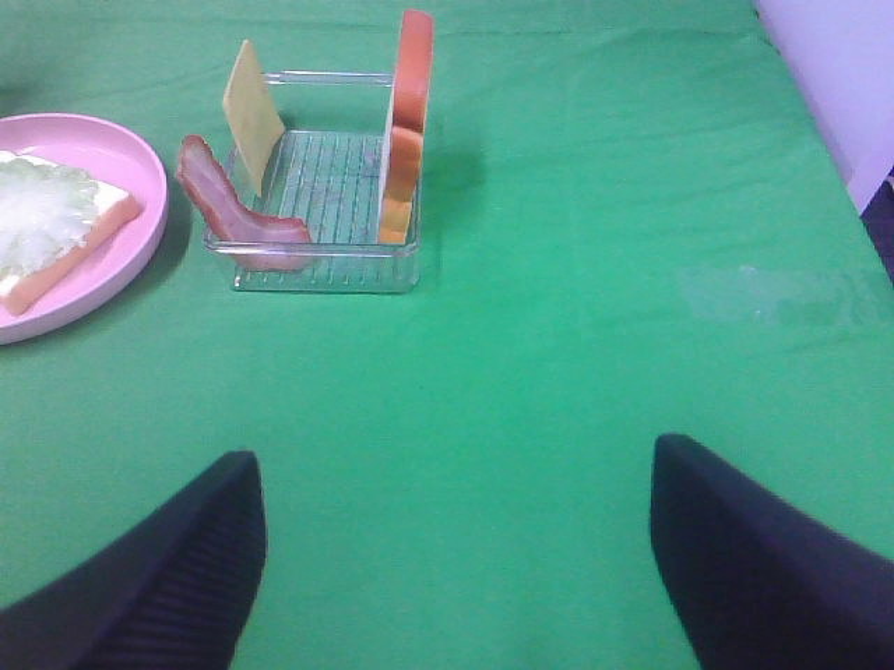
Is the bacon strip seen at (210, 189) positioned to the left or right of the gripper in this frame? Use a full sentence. With respect to the fingers, the bacon strip seen at (210, 189) is located on the left.
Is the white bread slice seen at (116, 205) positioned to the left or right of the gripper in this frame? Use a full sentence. With respect to the fingers, the white bread slice seen at (116, 205) is located on the left.
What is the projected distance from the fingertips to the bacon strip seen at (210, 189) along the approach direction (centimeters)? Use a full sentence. Measured along the approach axis, the fingertips are short of the bacon strip seen at (210, 189) by 33.3 cm.
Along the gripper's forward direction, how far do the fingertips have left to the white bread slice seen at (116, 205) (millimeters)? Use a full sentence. Looking down the gripper's axis, the fingertips are behind the white bread slice seen at (116, 205) by 379 mm.
